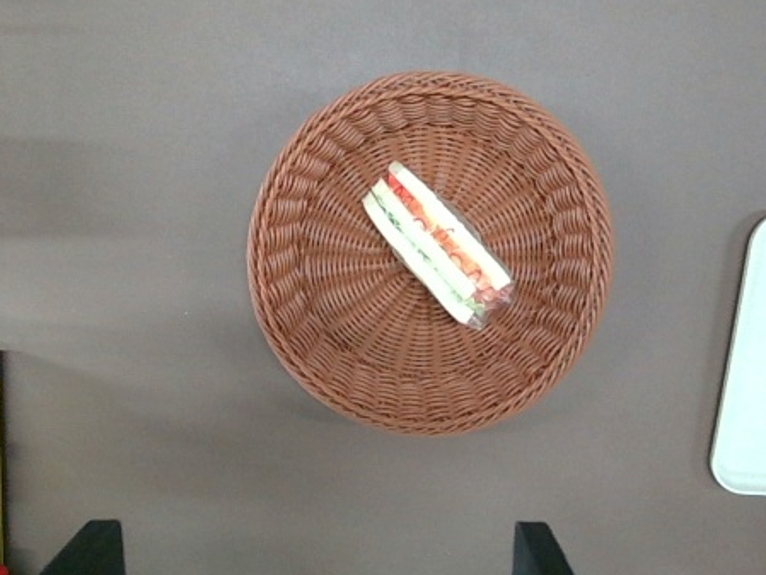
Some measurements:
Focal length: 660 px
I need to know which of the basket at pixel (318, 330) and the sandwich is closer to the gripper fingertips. The sandwich
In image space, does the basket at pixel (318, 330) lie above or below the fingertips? Above
